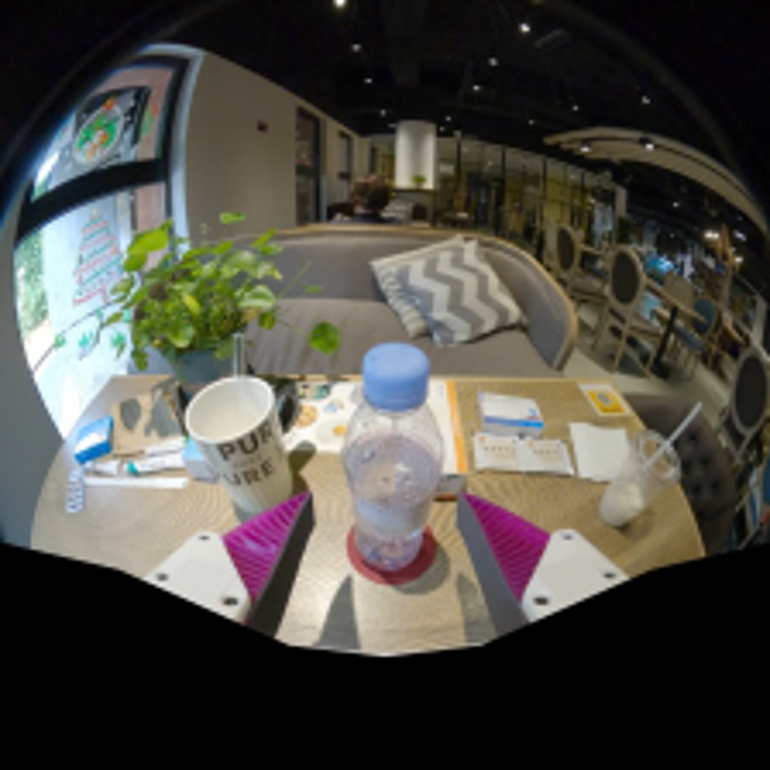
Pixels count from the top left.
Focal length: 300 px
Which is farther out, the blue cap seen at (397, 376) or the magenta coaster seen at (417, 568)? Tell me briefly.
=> The magenta coaster, I'd say.
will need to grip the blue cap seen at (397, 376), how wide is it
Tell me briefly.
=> Around 2.9 cm, I'd say.
